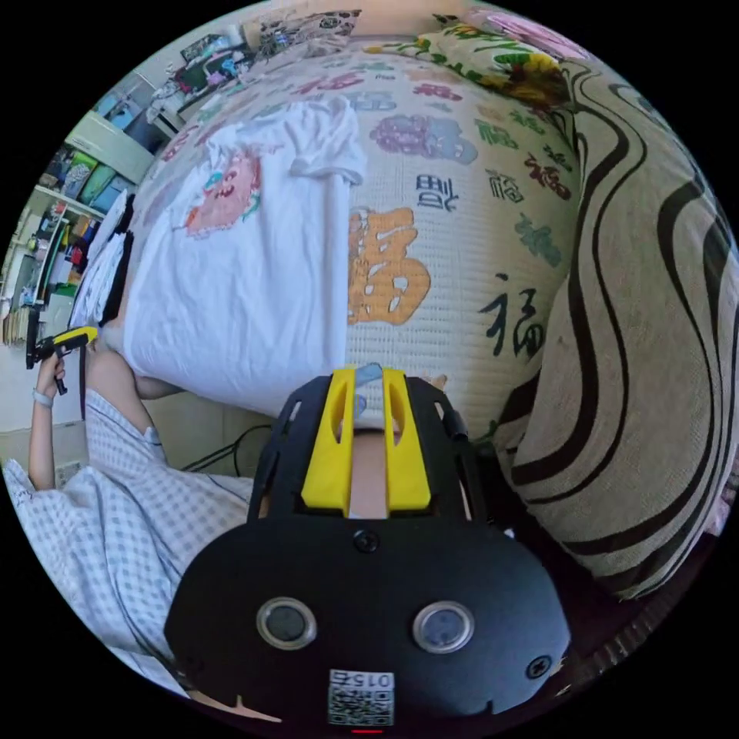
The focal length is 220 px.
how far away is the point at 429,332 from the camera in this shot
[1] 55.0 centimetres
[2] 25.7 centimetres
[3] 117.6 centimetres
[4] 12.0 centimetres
2
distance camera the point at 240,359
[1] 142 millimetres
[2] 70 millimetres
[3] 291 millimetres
3
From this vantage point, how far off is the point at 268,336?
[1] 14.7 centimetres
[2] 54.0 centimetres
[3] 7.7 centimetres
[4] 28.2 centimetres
4
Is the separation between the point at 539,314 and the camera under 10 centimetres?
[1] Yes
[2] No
2
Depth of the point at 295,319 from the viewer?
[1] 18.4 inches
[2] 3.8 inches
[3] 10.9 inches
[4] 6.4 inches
3
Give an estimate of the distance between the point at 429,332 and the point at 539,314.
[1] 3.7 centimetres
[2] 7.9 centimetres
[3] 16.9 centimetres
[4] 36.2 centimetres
3
